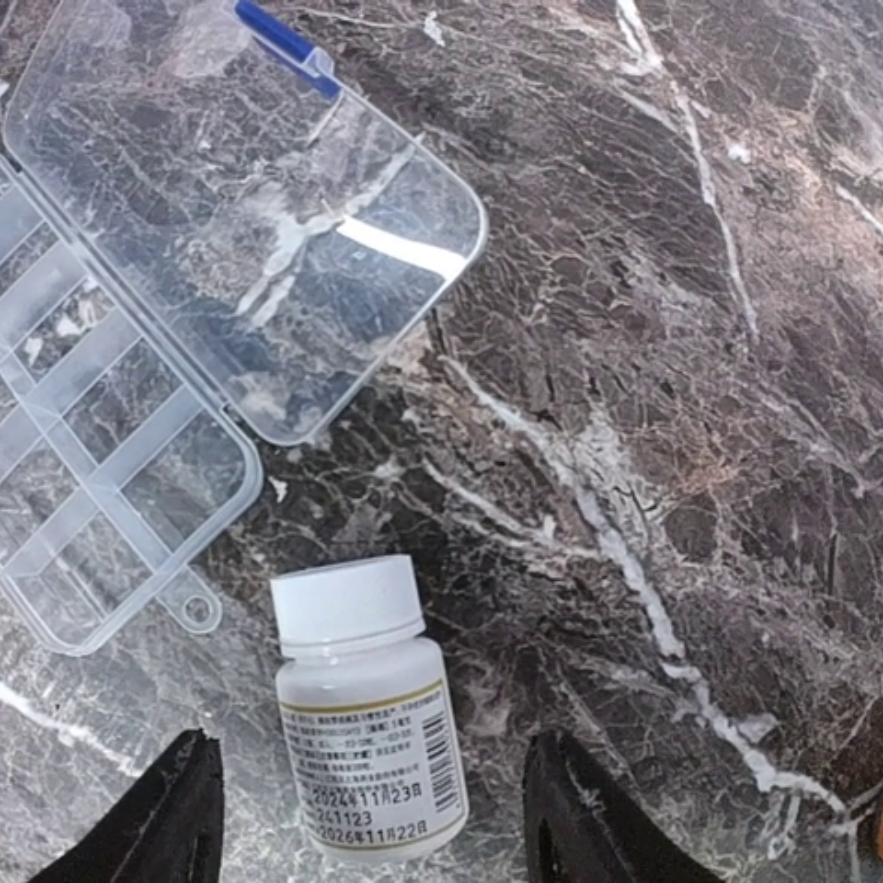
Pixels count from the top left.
1. If the end effector should aim straight at the cap at column 361, row 602, what in-plane move is needed? I need it in metres. Tell me briefly.
I'd say 0.002 m to the left and 0.014 m up.
2. Along the gripper's pointing direction, how far is the fingertip plane from the cap at column 361, row 602? I need it in metres. Tell me briefly.
0.025 m or so.
3. Please estimate how far the white bottle at column 365, row 688 lies ahead of the gripper tips along its pointing axis. I need it in metres. Tell me briefly.
Estimated 0.014 m.
